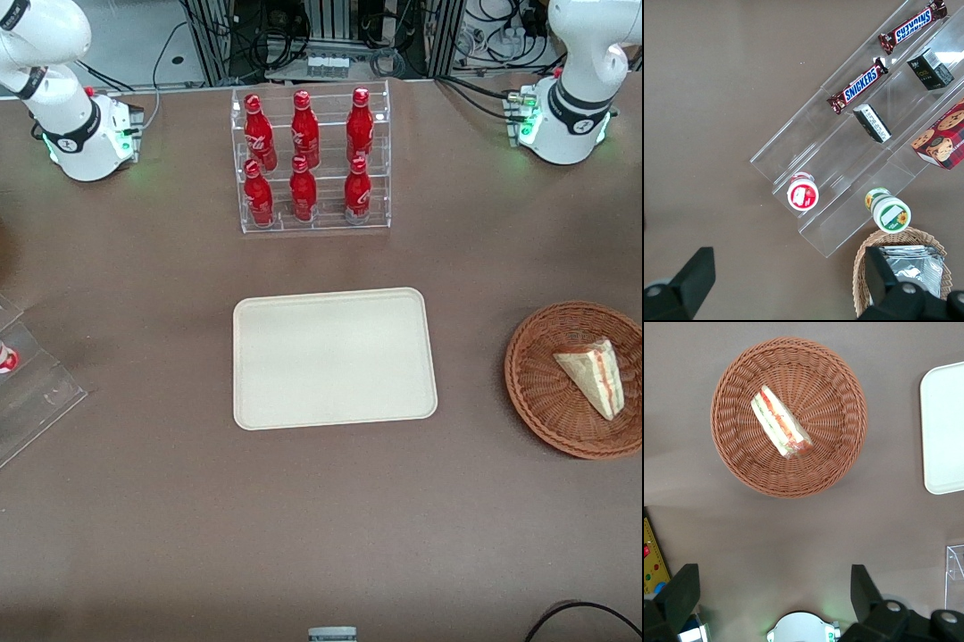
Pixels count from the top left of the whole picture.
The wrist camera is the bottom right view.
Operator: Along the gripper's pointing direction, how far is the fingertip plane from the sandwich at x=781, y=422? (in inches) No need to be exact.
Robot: 12 inches
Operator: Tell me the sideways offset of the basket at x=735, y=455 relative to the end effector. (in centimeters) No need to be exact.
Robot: Left by 11 centimeters
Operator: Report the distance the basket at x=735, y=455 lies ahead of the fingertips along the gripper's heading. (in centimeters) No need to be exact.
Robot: 38 centimeters
